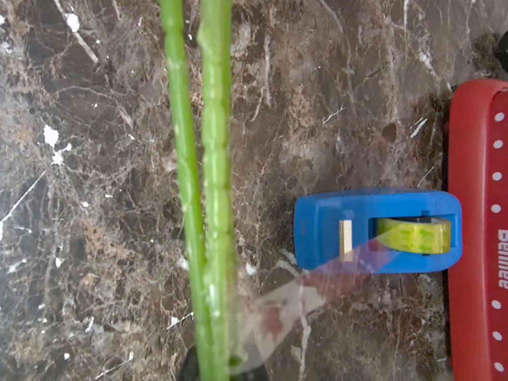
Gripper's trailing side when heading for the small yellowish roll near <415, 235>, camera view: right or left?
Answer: left
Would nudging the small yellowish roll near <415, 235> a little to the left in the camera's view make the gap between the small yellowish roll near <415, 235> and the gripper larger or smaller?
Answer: smaller
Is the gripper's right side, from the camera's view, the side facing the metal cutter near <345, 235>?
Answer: yes
